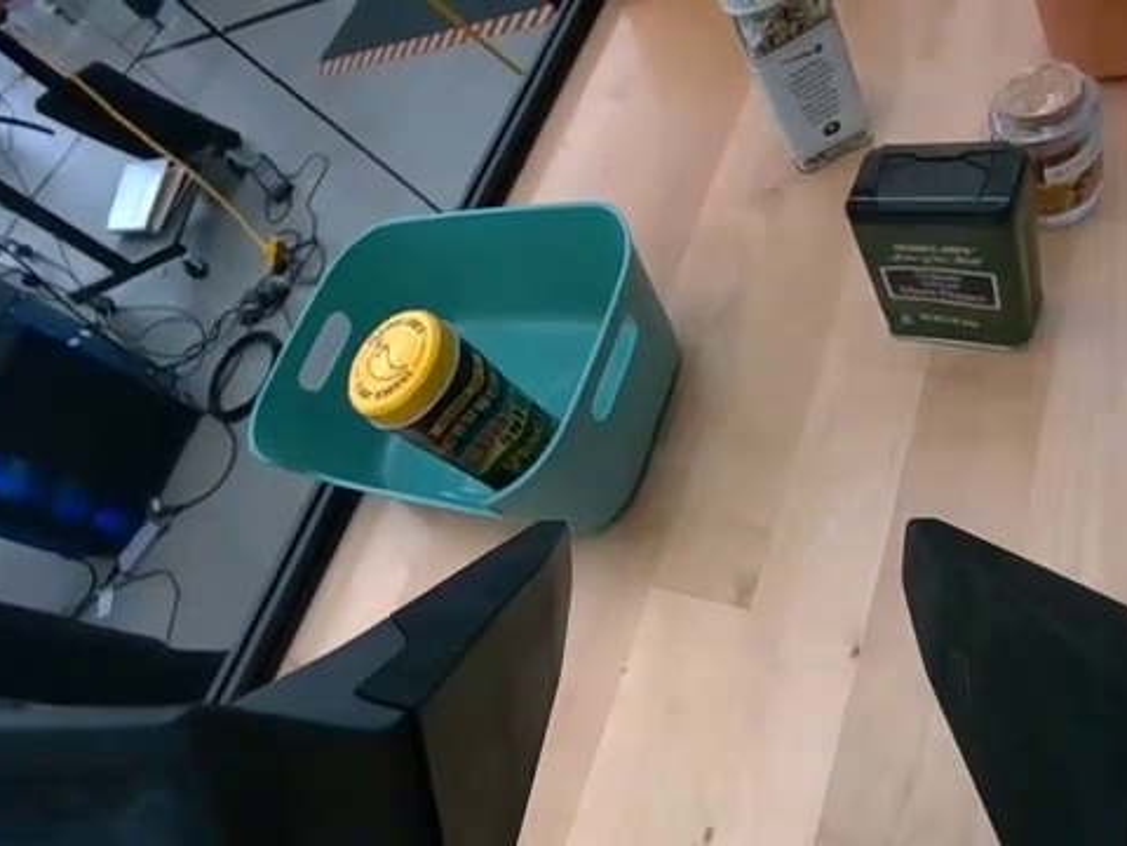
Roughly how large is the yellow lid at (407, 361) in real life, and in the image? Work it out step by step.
Actual span ≈ 4.6 cm
Opposite edges: (367, 415), (437, 321)
Span in the image = √((437 - 367)² + (415 - 321)²) = 117 px
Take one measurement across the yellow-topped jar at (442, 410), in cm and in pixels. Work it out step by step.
Actual span ≈ 4.4 cm
Opposite edges: (419, 444), (482, 356)
Span in the image = √((482 - 419)² + (444 - 356)²) = 108 px
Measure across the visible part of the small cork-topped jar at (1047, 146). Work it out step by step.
Actual span ≈ 6.3 cm
Opposite edges: (1043, 64), (1051, 226)
Span in the image = √((1051 - 1043)² + (226 - 64)²) = 162 px
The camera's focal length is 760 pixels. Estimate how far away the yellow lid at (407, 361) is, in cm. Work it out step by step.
Depth = focal length · actual span / span in the image = 760 · 4.6 / 117 = 29.9 cm
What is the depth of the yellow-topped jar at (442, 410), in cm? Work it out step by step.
Depth = focal length · actual span / span in the image = 760 · 4.4 / 108 = 31.0 cm
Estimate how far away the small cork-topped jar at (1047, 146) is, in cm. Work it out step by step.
Depth = focal length · actual span / span in the image = 760 · 6.3 / 162 = 29.6 cm
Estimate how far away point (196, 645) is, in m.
1.80
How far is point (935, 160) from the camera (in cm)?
26.2
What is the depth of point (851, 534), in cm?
30.0
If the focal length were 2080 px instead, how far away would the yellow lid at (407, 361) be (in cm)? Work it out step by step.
Depth = focal length · actual span / span in the image = 2080 · 4.6 / 117 = 81.8 cm
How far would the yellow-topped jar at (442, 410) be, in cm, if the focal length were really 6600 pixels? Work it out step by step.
Depth = focal length · actual span / span in the image = 6600 · 4.4 / 108 = 268.9 cm
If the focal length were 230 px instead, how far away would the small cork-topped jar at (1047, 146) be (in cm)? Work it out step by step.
Depth = focal length · actual span / span in the image = 230 · 6.3 / 162 = 8.9 cm
